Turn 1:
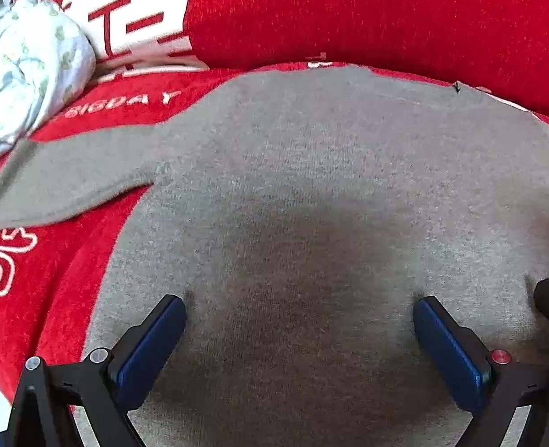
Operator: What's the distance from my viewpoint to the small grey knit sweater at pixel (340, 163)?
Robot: approx. 16.5 cm
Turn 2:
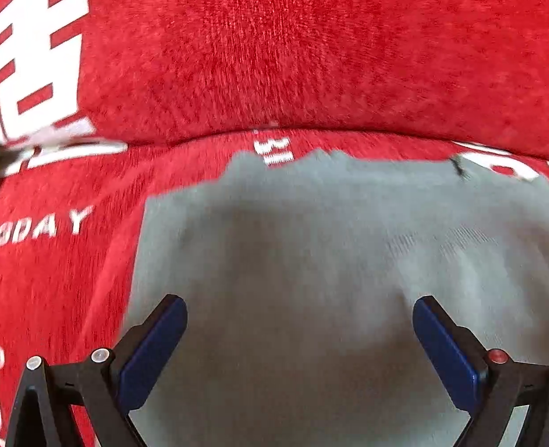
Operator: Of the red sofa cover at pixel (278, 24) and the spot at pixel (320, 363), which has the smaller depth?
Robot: the spot at pixel (320, 363)
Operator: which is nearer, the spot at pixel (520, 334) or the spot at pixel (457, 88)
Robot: the spot at pixel (520, 334)
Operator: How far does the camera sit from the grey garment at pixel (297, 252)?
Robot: approx. 15.5 cm
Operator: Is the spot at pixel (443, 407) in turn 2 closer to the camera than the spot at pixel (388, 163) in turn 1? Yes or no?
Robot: yes
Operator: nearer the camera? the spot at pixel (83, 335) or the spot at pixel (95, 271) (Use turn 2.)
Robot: the spot at pixel (83, 335)
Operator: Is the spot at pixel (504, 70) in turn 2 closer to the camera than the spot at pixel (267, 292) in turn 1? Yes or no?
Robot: no
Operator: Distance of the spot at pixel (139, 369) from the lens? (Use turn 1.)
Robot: approx. 7.1 cm
